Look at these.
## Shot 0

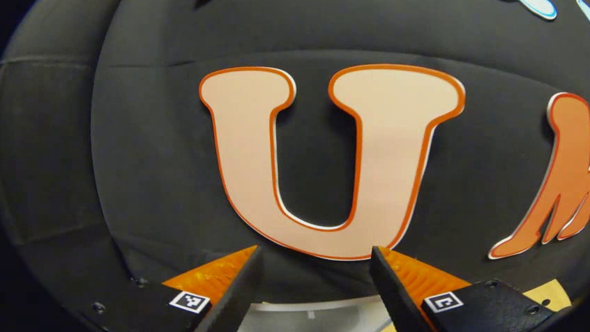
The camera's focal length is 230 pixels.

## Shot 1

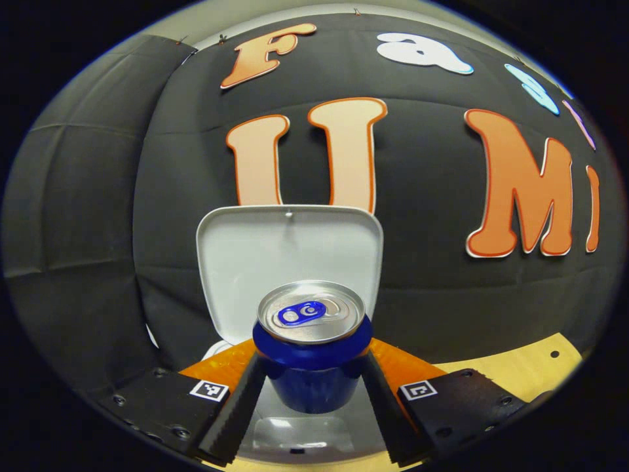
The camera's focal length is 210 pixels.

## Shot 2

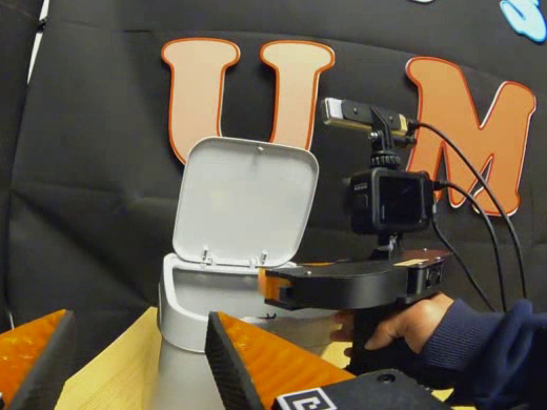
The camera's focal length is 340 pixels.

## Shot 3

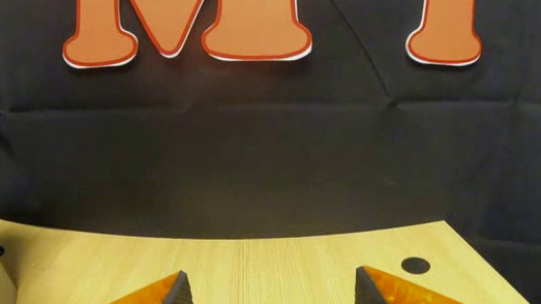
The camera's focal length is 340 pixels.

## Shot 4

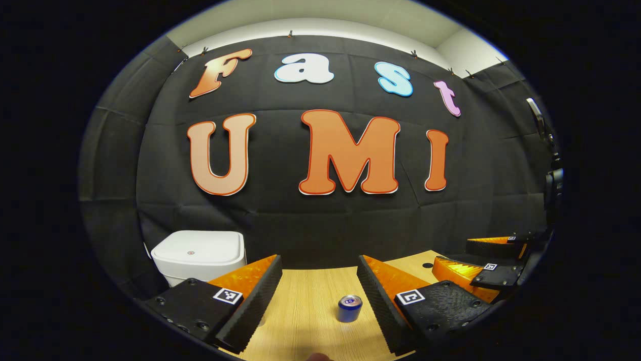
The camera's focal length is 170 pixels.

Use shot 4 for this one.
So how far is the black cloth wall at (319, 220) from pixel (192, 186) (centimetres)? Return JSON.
{"estimate_cm": 54.7}

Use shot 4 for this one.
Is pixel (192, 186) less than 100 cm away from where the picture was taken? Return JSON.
{"estimate": true}

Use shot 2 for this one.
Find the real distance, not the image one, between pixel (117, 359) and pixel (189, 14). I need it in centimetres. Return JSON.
{"estimate_cm": 82.4}

